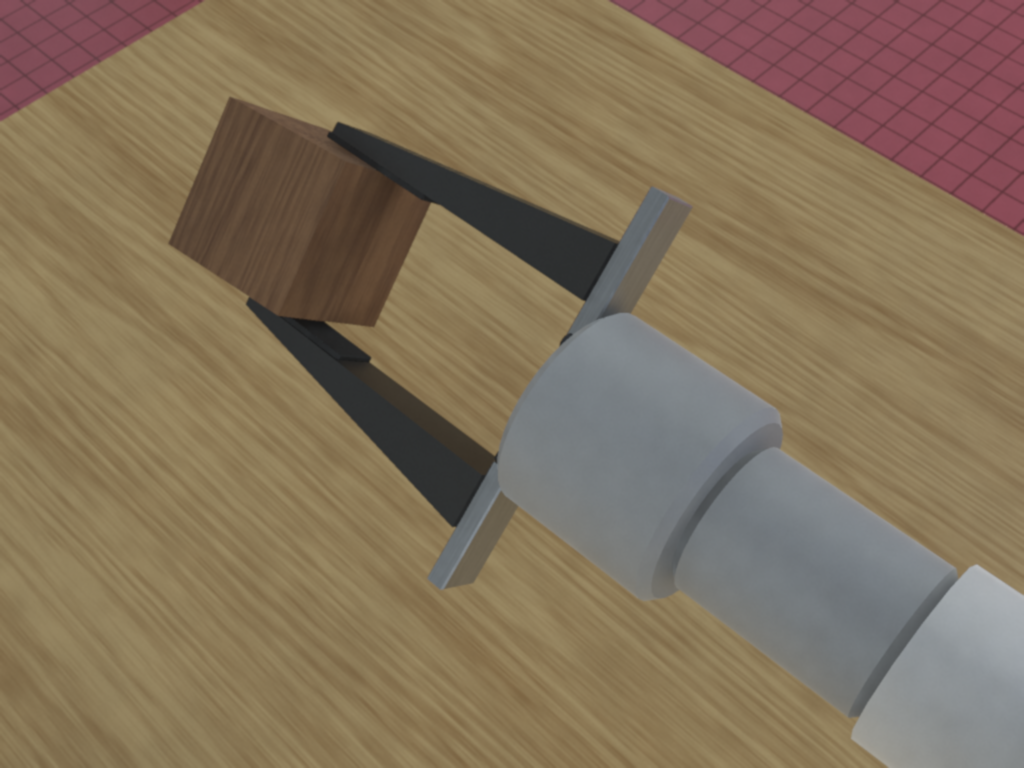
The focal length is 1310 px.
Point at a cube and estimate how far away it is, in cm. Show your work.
Position in the image: (296, 219)
Edge pixels: (197, 174), (401, 267)
Span in pixels = sqrt((401 - 197)^2 + (267 - 174)^2) = 224 px
Real span: about 6.6 cm
Depth = focal length * real span / span in pixels = 1310 * 6.6 / 224 = 38.6 cm
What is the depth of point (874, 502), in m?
0.431
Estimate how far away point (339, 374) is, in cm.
36.9
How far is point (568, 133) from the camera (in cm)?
54.0
